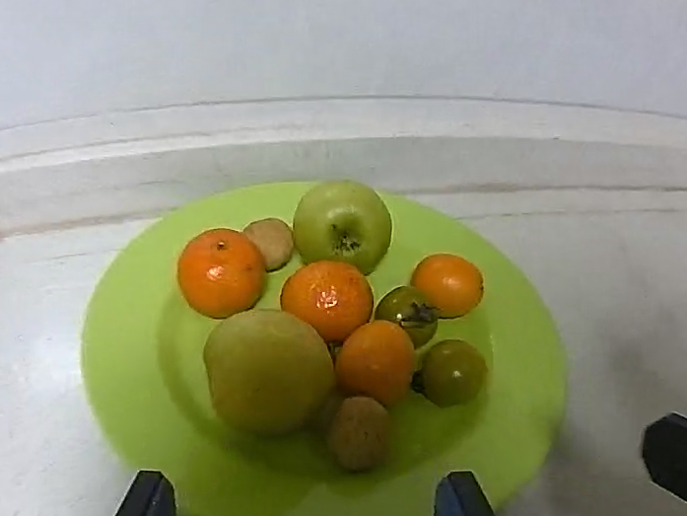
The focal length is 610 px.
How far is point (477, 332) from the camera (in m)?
0.293
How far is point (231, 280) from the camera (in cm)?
27.5
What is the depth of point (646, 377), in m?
0.294
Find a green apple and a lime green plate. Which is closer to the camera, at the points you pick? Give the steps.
Green apple: at (341, 219), depth ≈ 29.1 cm
Lime green plate: at (281, 495), depth ≈ 22.2 cm
Compare the depths: 22.2 < 29.1
Closer: lime green plate
